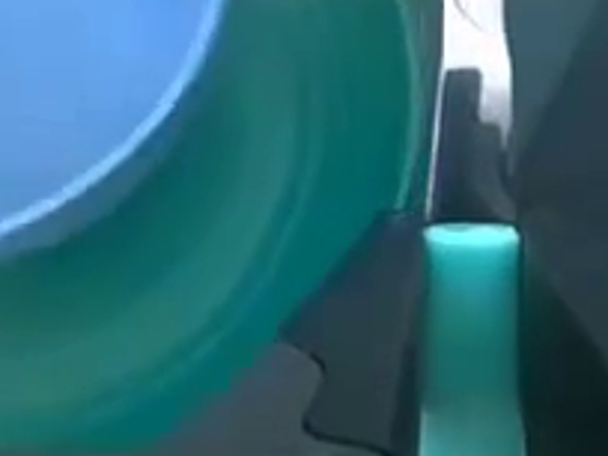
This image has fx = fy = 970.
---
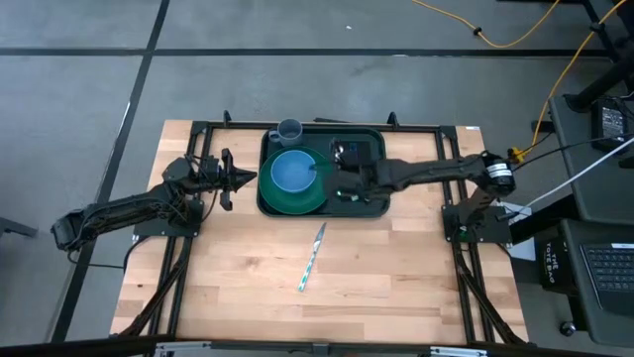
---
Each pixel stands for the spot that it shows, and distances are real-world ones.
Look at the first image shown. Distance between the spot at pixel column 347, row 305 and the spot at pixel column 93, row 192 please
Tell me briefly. Around 15.5 cm.
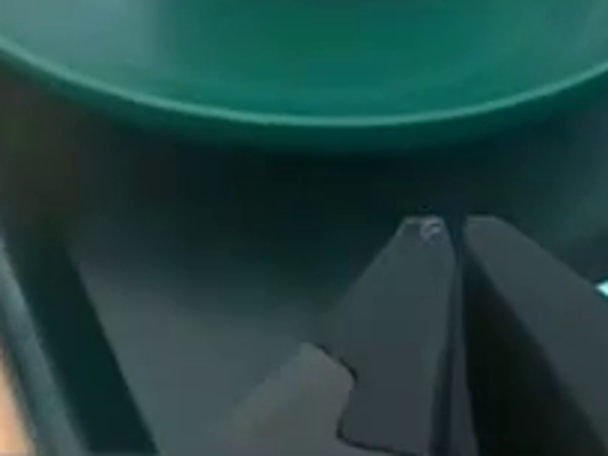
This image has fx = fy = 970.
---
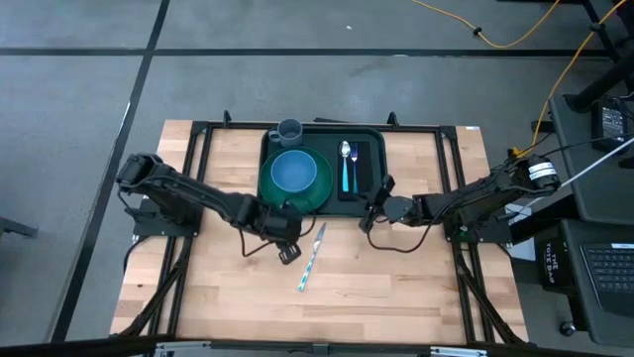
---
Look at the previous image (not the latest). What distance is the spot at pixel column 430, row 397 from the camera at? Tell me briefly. 7.0 cm.
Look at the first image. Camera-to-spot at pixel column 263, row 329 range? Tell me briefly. Depth: 27.7 cm.
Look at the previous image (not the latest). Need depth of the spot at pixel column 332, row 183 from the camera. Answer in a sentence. It's 24.4 cm away.
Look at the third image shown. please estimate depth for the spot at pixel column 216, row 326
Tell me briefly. Looks like 21.7 cm.
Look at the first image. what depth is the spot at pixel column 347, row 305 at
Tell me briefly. Approximately 8.0 cm.
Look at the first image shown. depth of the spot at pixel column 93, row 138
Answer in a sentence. The depth is 28.5 cm.
